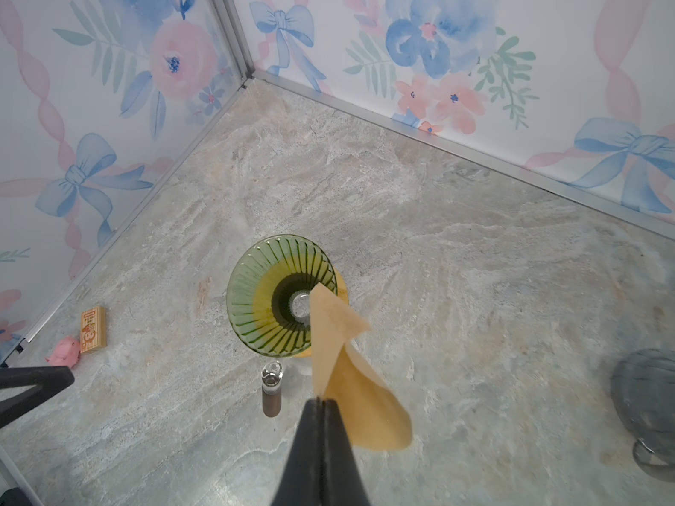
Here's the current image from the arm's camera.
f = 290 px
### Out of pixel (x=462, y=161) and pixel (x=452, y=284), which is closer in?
pixel (x=452, y=284)

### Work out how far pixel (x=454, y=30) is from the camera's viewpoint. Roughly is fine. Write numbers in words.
thirty-nine centimetres

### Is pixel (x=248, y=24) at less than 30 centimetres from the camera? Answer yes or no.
no

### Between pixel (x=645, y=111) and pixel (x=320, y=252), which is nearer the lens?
pixel (x=320, y=252)

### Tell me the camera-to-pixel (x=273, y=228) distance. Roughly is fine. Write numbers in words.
forty-seven centimetres

